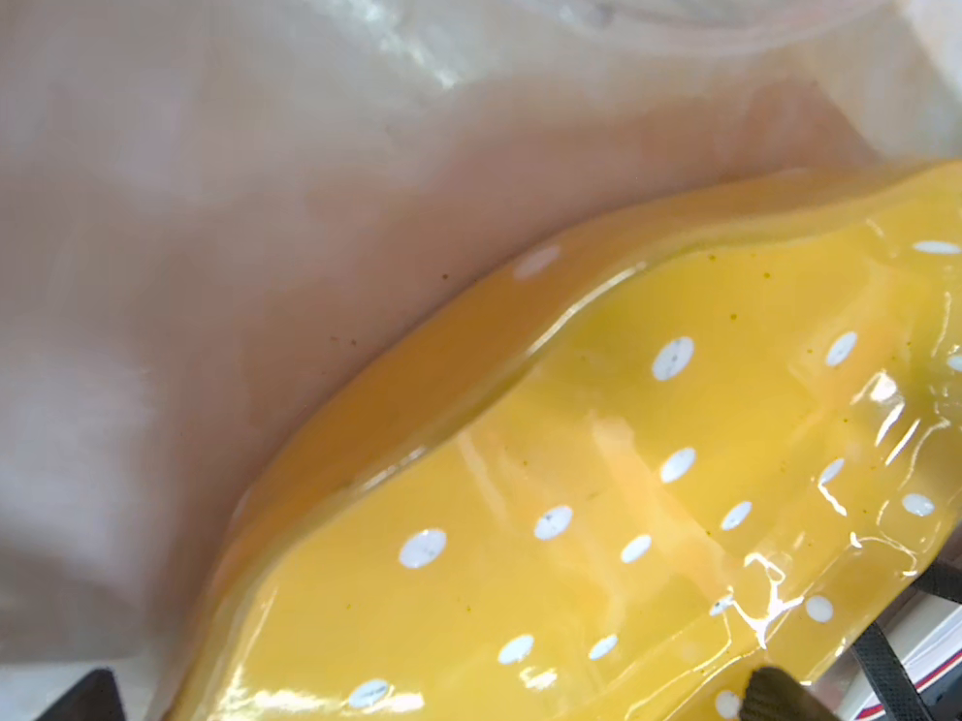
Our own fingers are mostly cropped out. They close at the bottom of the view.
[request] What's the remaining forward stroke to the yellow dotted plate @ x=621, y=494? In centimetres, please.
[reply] About 3.2 centimetres along the axis.
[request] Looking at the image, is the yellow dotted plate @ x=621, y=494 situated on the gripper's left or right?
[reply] For the yellow dotted plate @ x=621, y=494, it's right.
